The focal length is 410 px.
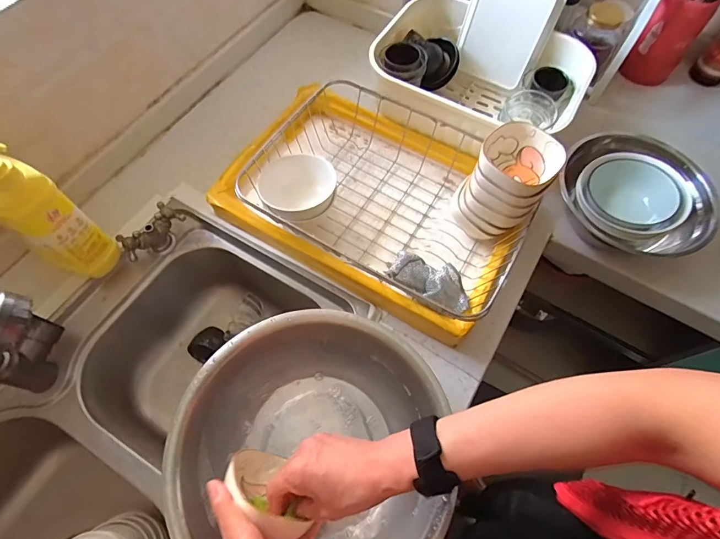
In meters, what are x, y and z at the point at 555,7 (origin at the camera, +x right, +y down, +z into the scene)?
(0.312, -0.420, 0.655)

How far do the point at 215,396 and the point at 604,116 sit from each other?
0.85 m

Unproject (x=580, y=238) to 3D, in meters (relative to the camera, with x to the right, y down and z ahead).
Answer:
(0.353, -0.050, 0.657)

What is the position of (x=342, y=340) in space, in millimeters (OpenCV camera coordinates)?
(-22, 92, 523)

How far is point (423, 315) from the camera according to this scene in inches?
21.39

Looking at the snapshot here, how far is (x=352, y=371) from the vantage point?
0.53 metres

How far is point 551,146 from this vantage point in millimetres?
515

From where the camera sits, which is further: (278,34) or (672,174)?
(278,34)

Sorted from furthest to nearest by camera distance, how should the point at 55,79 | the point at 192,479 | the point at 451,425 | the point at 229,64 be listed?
the point at 229,64, the point at 55,79, the point at 192,479, the point at 451,425

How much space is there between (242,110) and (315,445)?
647mm

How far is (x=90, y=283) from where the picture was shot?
0.61 meters

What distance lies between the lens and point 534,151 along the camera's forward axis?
21.08 inches

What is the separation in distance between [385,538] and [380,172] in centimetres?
52.0

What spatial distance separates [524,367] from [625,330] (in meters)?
0.35

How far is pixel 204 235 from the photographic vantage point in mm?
661

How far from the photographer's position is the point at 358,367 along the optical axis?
1.729 ft

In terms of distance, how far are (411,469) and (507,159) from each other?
1.330ft

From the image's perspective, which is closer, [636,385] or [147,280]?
[636,385]

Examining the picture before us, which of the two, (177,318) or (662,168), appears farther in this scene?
(177,318)

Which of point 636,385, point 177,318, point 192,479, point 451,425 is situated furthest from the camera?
point 177,318

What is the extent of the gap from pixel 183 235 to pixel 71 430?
311 mm

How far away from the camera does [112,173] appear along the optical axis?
710 mm

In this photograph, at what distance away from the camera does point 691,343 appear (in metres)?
0.85
